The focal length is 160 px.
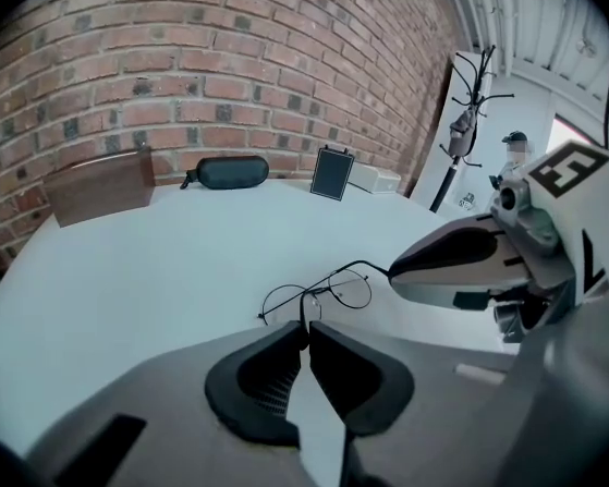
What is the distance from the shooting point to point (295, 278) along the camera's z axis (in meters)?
0.187

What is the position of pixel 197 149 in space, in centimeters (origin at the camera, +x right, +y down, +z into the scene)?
(-25.7, -22.5, 32.2)

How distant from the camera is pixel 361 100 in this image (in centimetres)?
48.9

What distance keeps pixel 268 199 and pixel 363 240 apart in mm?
210

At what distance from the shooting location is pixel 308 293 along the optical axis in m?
0.173

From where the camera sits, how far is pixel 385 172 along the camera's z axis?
23.83 inches

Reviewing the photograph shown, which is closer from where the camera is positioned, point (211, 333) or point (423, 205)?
point (211, 333)

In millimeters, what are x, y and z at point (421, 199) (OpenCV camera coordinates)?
(897, -334, 1091)

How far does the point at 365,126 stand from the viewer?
0.582 metres

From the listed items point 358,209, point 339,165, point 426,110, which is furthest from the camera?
point 426,110

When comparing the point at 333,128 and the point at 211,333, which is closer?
the point at 211,333

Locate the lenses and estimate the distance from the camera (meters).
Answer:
(352,290), 0.190 meters

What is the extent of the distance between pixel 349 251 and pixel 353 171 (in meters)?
0.485

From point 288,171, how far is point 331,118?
244 mm

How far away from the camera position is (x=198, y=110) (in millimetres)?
270

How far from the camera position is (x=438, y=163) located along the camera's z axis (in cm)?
92.6

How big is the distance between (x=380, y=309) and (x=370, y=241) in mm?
147

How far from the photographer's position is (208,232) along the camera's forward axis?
21.6cm
